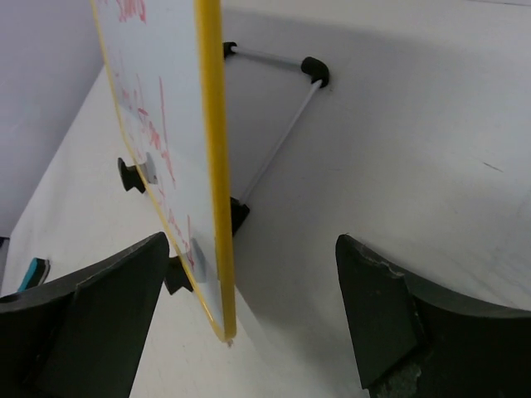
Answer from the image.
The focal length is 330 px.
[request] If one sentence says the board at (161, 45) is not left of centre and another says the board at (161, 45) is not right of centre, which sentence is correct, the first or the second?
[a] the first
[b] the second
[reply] b
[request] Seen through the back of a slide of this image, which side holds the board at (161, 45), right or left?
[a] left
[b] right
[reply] b
